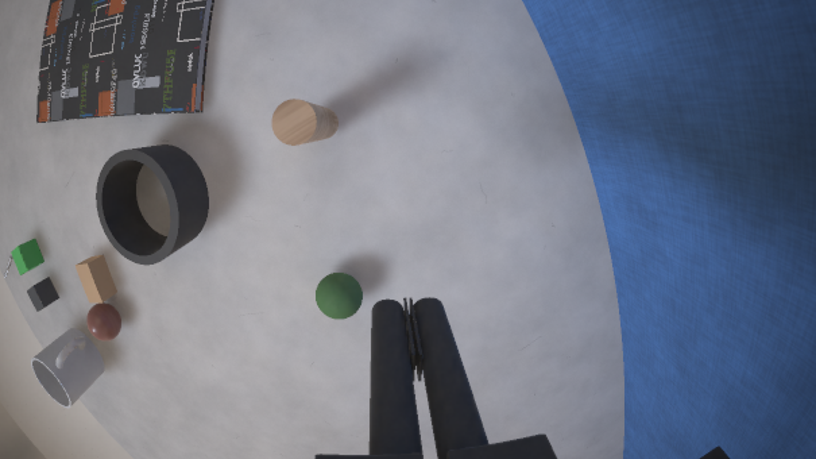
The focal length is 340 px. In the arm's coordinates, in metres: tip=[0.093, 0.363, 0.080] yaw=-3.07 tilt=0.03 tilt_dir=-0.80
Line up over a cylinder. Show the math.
Cylinder: at (302, 122)
Spot straight below the gripper: (396, 221)
Offset right in the picture ≈ -0.049 m
Offset up in the picture ≈ 0.077 m
Picture right, in the arm's axes = (cos(yaw), sin(yaw)) = (cos(-3.07), sin(-3.07)) = (-0.997, -0.072)
Picture up, in the arm's axes = (-sin(yaw), cos(yaw)) = (0.072, -0.997)
Move = offset right × picture right + offset up × picture up = -0.049 × (-0.997, -0.072) + 0.077 × (0.072, -0.997) = (0.054, -0.073) m
New position = tip + move = (0.093, 0.363) + (0.054, -0.073) = (0.147, 0.290) m
Distance to move = √(0.054² + (-0.073)²) = 0.091 m
Lined up to begin with (within 0.02 m)? 0.091 ≥ 0.02, so no
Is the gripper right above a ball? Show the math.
Ball: at (339, 296)
Spot straight below the gripper: (396, 221)
Offset right in the picture ≈ -0.043 m
Offset up in the picture ≈ -0.046 m
Picture right, in the arm's axes = (cos(yaw), sin(yaw)) = (cos(-3.07), sin(-3.07)) = (-0.997, -0.072)
Picture up, in the arm's axes = (-sin(yaw), cos(yaw)) = (0.072, -0.997)
Move = offset right × picture right + offset up × picture up = -0.043 × (-0.997, -0.072) + (-0.046) × (0.072, -0.997) = (0.040, 0.049) m
New position = tip + move = (0.093, 0.363) + (0.040, 0.049) = (0.133, 0.412) m
Distance to move = √(0.040² + 0.049²) = 0.063 m
Lined up (within 0.02 m)? 0.063 ≥ 0.02, so no
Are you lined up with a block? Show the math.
Block: at (96, 278)
Spot straight below the gripper: (396, 221)
Offset right in the picture ≈ -0.304 m
Offset up in the picture ≈ -0.050 m
Picture right, in the arm's axes = (cos(yaw), sin(yaw)) = (cos(-3.07), sin(-3.07)) = (-0.997, -0.072)
Picture up, in the arm's axes = (-sin(yaw), cos(yaw)) = (0.072, -0.997)
Move = offset right × picture right + offset up × picture up = -0.304 × (-0.997, -0.072) + (-0.050) × (0.072, -0.997) = (0.299, 0.072) m
New position = tip + move = (0.093, 0.363) + (0.299, 0.072) = (0.392, 0.435) m
Distance to move = √(0.299² + 0.072²) = 0.308 m
Lined up (within 0.02 m)? 0.308 ≥ 0.02, so no
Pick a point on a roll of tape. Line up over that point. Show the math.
Roll of tape: at (128, 213)
Spot straight below the gripper: (396, 221)
Offset right in the picture ≈ -0.238 m
Offset up in the picture ≈ 0.015 m
Picture right, in the arm's axes = (cos(yaw), sin(yaw)) = (cos(-3.07), sin(-3.07)) = (-0.997, -0.072)
Picture up, in the arm's axes = (-sin(yaw), cos(yaw)) = (0.072, -0.997)
Move = offset right × picture right + offset up × picture up = -0.238 × (-0.997, -0.072) + 0.015 × (0.072, -0.997) = (0.238, 0.002) m
New position = tip + move = (0.093, 0.363) + (0.238, 0.002) = (0.331, 0.365) m
Distance to move = √(0.238² + 0.002²) = 0.238 m
Lined up to begin with (within 0.02 m)? 0.238 ≥ 0.02, so no
